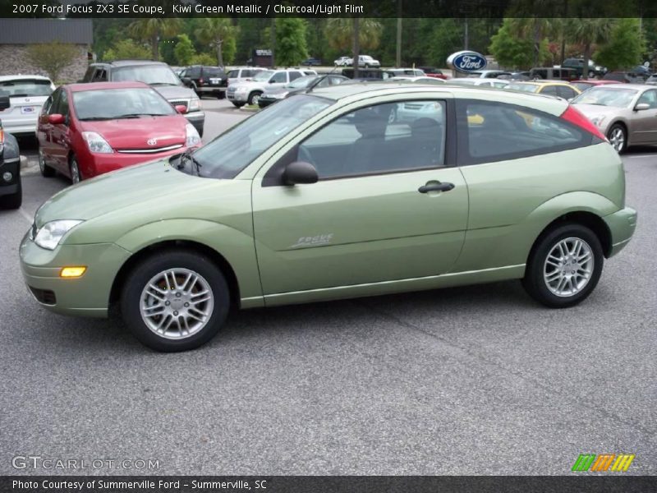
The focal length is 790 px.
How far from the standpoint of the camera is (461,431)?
3.99 meters

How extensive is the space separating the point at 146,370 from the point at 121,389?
11.2 inches

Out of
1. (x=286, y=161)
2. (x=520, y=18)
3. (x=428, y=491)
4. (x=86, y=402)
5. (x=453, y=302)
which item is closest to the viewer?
(x=428, y=491)

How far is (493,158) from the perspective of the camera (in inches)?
220

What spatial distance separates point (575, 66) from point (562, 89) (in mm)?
44746

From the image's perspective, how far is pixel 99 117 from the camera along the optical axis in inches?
442

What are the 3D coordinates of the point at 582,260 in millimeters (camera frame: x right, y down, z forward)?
(1904, 102, 5906)

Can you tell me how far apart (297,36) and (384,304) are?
2678 inches

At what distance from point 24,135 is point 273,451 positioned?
14283 mm

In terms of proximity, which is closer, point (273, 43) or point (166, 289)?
point (166, 289)

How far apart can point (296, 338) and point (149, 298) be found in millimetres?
1033

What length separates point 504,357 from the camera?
4984 mm

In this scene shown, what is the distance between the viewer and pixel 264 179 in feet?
16.8

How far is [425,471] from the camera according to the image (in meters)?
3.61

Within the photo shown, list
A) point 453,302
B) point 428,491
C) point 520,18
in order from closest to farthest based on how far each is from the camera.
1. point 428,491
2. point 453,302
3. point 520,18

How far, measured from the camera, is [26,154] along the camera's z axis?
16984 mm

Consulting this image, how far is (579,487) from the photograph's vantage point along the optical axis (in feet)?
11.5

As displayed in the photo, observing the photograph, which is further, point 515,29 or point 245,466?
point 515,29

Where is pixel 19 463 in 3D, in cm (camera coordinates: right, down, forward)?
(-144, 101, 367)

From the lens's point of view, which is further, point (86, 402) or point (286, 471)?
point (86, 402)

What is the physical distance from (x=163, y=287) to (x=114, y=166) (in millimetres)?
5752

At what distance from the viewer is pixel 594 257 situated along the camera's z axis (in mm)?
5914

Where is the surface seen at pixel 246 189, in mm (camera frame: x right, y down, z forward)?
(-525, -367, 5062)
